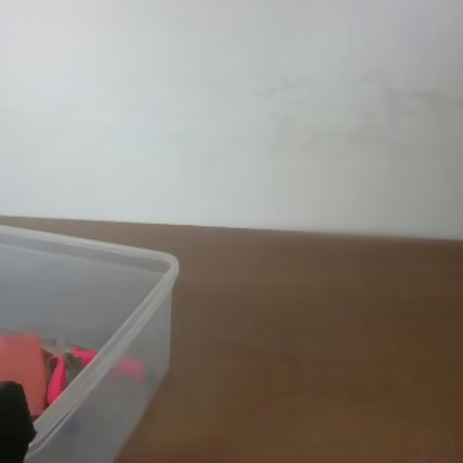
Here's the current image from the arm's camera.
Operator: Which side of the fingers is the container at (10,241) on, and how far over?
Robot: The TCP must translate sideways to align with the container at (10,241), by 0.194 m left.
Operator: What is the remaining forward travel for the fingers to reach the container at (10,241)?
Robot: The forward offset of the container at (10,241) from the gripper's fingertips along the approach axis is 0.266 m.
